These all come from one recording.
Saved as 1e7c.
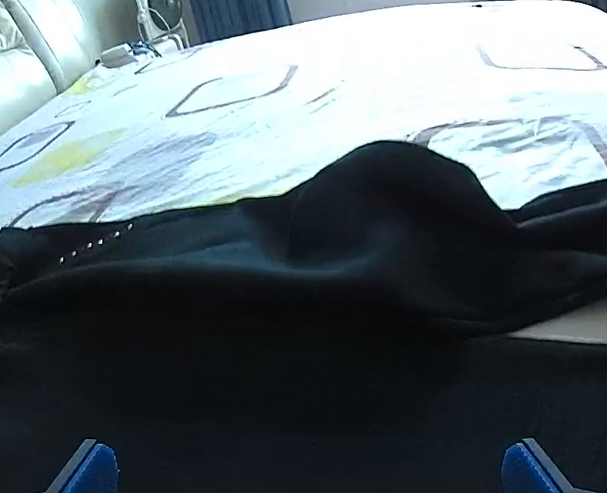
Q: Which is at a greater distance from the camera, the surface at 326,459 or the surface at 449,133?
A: The surface at 449,133.
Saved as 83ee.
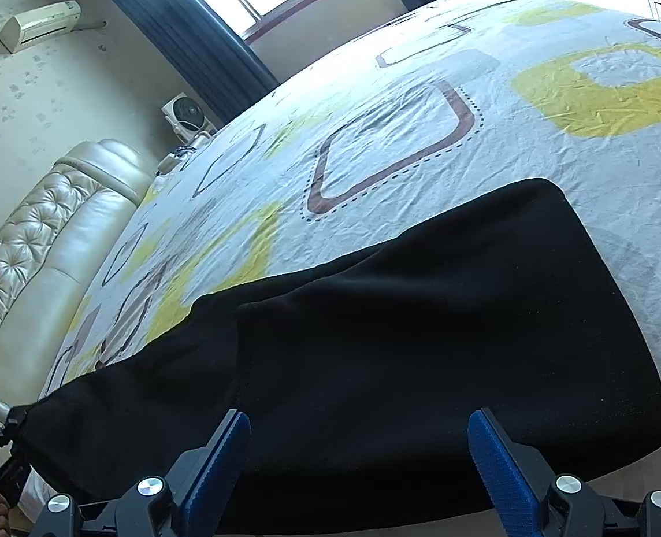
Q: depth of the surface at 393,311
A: 6.7 inches.
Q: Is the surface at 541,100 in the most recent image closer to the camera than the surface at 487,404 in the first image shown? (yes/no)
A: No.
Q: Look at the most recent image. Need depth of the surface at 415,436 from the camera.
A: 5.1 inches.
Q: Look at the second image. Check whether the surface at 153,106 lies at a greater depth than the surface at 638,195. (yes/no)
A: Yes.
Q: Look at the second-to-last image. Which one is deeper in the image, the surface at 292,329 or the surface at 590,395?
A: The surface at 292,329.
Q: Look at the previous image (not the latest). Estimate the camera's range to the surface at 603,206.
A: 10.9 inches.
